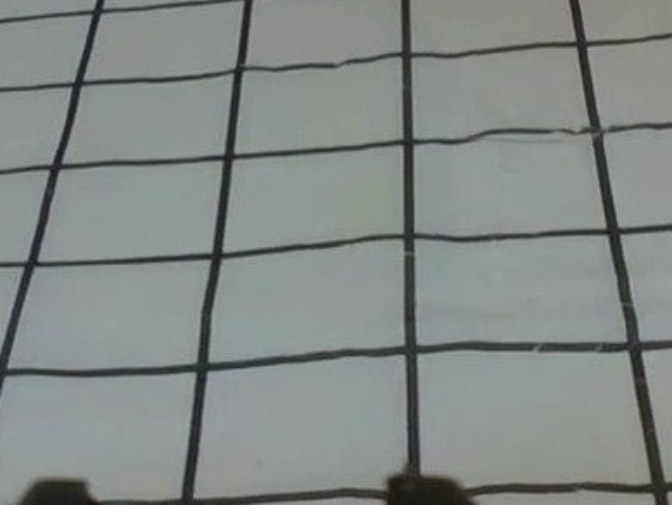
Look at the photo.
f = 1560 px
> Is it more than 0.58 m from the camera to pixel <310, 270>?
no
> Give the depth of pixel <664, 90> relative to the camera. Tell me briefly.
0.41 m or so.
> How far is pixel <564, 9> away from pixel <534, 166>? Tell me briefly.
Approximately 0.07 m.
